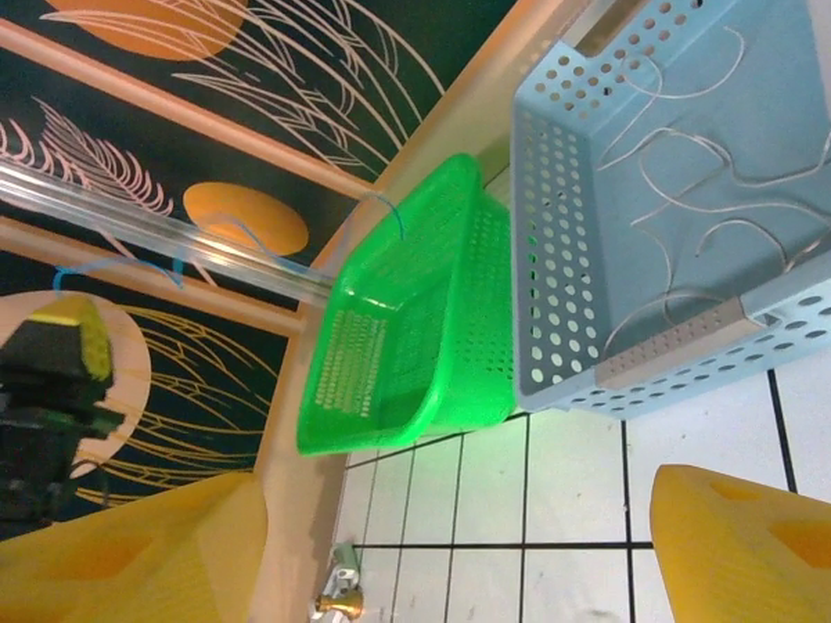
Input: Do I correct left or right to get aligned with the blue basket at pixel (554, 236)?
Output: right
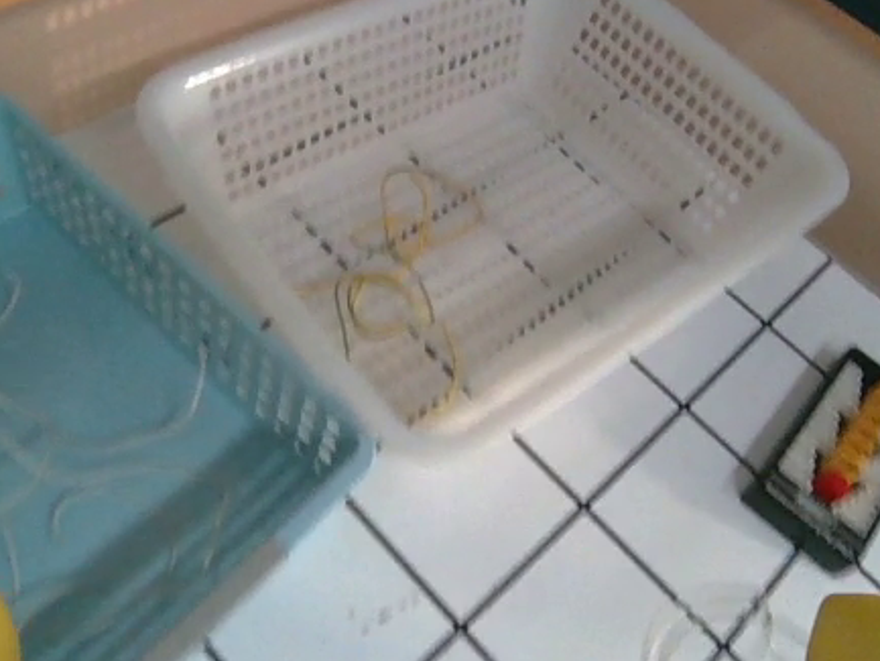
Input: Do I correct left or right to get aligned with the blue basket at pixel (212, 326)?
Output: left
